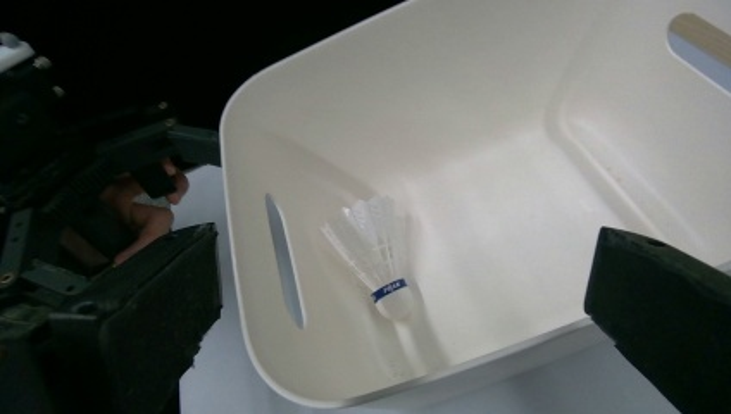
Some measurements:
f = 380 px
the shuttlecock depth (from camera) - 10.3 inches
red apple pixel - not in view
